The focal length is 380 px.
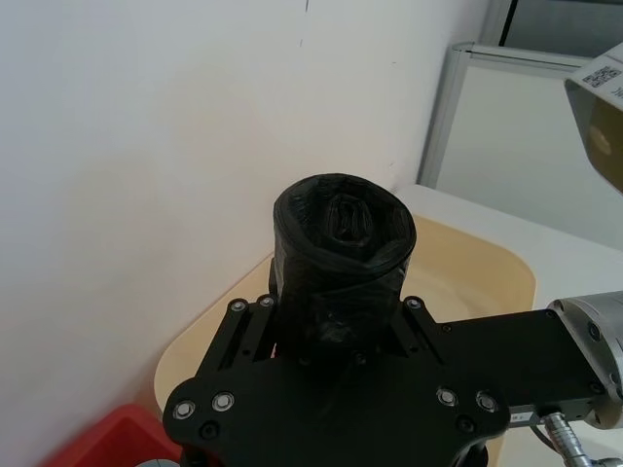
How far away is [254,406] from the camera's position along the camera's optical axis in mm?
109

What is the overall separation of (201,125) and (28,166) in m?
0.11

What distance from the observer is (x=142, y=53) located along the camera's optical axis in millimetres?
207

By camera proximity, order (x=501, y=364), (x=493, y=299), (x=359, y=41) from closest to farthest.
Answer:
(x=501, y=364)
(x=359, y=41)
(x=493, y=299)

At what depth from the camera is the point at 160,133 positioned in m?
0.24

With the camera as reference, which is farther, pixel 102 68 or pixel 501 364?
pixel 102 68

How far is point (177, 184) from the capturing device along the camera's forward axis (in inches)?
10.38

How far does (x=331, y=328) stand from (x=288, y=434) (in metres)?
0.03

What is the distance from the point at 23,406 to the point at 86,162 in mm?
149

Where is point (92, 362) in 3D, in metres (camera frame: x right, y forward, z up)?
(-0.148, 0.257, -0.087)

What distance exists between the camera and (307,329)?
0.12 metres

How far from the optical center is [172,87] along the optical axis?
23.1cm

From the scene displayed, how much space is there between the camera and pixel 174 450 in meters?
0.25

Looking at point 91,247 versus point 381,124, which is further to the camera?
point 381,124

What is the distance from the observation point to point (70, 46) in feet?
0.58

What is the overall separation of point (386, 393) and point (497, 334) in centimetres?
8.0

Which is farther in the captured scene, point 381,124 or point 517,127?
point 517,127

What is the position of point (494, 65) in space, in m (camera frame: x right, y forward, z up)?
(0.301, 0.619, 0.276)

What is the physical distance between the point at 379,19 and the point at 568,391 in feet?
1.31

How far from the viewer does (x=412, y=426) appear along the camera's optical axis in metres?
0.10

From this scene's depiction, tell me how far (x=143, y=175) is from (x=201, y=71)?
0.08 m

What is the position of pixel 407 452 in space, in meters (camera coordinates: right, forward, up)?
(0.025, 0.098, -0.056)

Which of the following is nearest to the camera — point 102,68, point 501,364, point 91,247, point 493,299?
point 501,364
